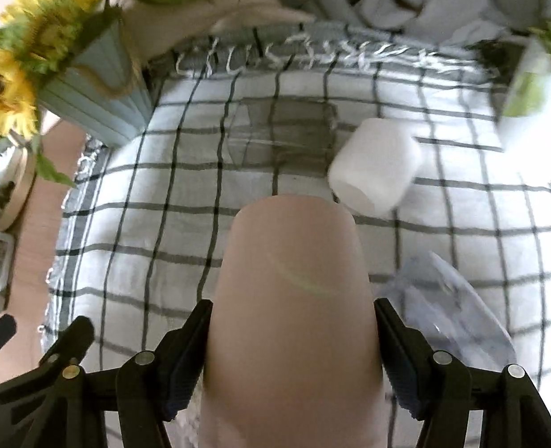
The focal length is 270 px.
1. Can you tell if the surface at (97, 130) is more than 5 in away from the camera? Return JSON.
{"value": true}
2. Can you tell if the surface at (401, 270) is more than 10 in away from the camera? Return JSON.
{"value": false}
3. Can you tell if the surface at (103, 131) is more than 6 in away from the camera? Return JSON.
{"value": true}
4. Can you tell if the surface at (321, 25) is more than 20 in away from the camera? Return JSON.
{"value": false}
5. Can you tell if the surface at (107, 297) is more than 5 in away from the camera? Return JSON.
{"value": true}
6. Can you tell if the surface at (455, 145) is more than 20 in away from the camera? Return JSON.
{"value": false}
7. Distance from the surface at (401, 270) to the surface at (103, 131) in inches? Return JSON.
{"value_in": 14.9}
